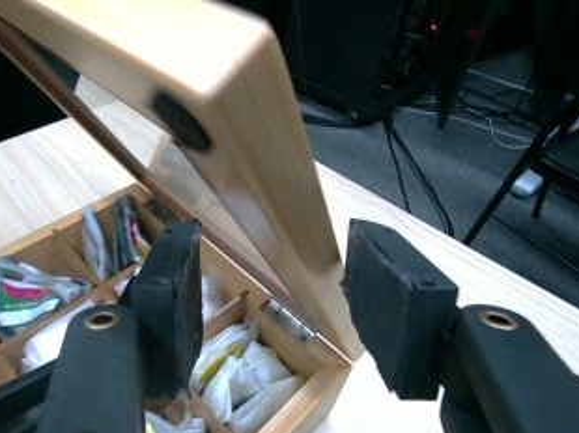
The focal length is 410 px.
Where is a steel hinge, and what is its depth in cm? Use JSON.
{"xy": [290, 321], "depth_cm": 25.9}
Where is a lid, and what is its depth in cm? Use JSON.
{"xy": [180, 55], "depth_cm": 5.3}
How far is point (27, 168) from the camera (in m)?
0.482
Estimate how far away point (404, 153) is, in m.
1.624
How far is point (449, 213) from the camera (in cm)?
138.0
